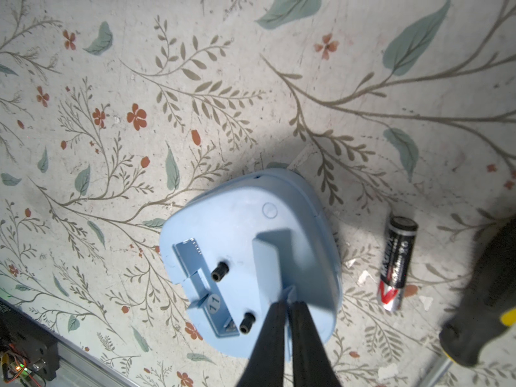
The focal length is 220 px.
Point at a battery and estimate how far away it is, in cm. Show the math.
Pixel: (402, 226)
Edge pixels: (385, 308), (405, 217)
Apparent size = sqrt((405 - 385)**2 + (308 - 217)**2) = 93 px
Physical size ~ 4.9 cm
Depth = focal length * physical size / apparent size = 220 * 4.9 / 93 = 11.6 cm
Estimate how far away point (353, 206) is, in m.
0.126
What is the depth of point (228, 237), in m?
0.106
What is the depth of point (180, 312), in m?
0.189
